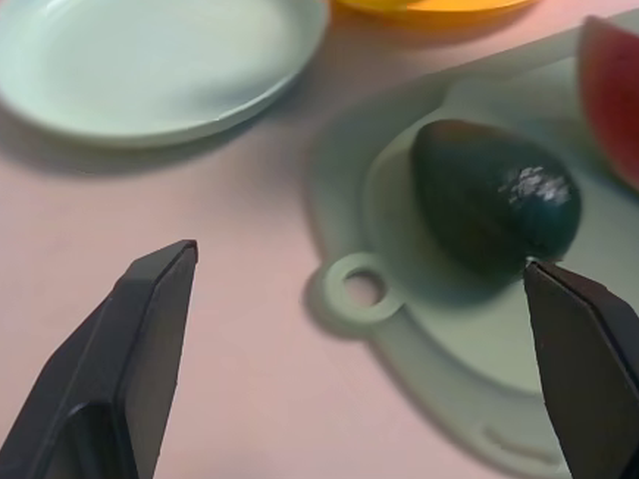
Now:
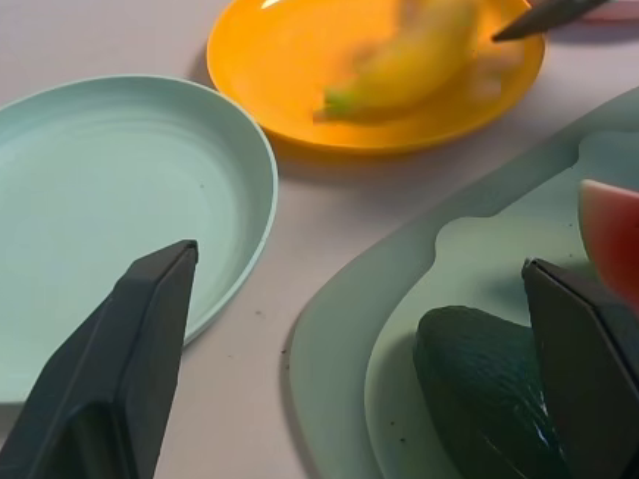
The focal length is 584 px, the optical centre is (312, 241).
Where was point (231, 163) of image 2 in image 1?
[288, 13]
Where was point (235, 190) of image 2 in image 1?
[288, 34]
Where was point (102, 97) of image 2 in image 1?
out of view
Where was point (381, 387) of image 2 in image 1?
[375, 185]
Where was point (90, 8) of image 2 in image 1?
out of view
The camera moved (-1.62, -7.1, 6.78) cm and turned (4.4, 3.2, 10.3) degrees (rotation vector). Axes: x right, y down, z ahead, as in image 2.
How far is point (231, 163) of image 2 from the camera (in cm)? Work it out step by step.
Match in image 1: (288, 13)
Lens distortion: small
With the camera's turn undone = (288, 13) rotated by (-4.4, -3.2, -10.3) degrees = (221, 73)
Disparity in y = 73 - 163 = -90 px
Pixels from centre = 73 - 241 = -168 px
Depth = (focal length × move down - pixels from centre × move ahead) / disparity = (584 × (-7.1) - (-168) × 6.78) / (-90) = (-4146.4 - (-1139.04)) / (-90) = -3007.36 / (-90) = 33.4 cm
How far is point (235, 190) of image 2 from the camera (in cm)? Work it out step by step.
Match in image 1: (288, 34)
Lens distortion: small
With the camera's turn undone = (288, 34) rotated by (-4.4, -3.2, -10.3) degrees = (224, 92)
Disparity in y = 92 - 190 = -98 px
Pixels from centre = 92 - 241 = -149 px
Depth = (focal length × move down - pixels from centre × move ahead) / disparity = (584 × (-7.1) - (-149) × 6.78) / (-98) = (-4146.4 - (-1010.22)) / (-98) = -3136.18 / (-98) = 32.0 cm
